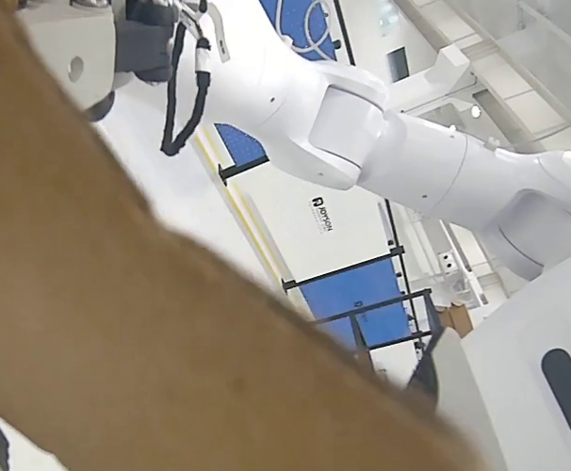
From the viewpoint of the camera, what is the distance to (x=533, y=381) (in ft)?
1.22

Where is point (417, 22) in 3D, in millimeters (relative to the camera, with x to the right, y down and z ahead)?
(1521, -2481, 6012)

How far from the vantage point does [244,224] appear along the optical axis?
3.70 meters

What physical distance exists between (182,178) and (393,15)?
432.7 cm

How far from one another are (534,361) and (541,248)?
0.14 m

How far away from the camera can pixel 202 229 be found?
278.7cm

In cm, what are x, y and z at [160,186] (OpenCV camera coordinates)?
(-65.8, -26.3, 239.2)

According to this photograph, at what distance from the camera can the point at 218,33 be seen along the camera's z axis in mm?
251

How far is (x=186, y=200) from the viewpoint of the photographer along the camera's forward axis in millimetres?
2678

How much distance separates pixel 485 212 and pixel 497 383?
0.17m

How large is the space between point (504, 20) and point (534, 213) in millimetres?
6098

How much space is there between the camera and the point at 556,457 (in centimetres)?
33.1

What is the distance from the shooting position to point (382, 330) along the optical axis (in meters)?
3.33

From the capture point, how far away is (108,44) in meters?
0.11

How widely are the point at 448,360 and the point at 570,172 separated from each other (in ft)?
1.42

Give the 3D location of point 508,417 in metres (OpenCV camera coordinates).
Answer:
(0.177, 0.144, 0.370)

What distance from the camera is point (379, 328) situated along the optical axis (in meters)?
3.34
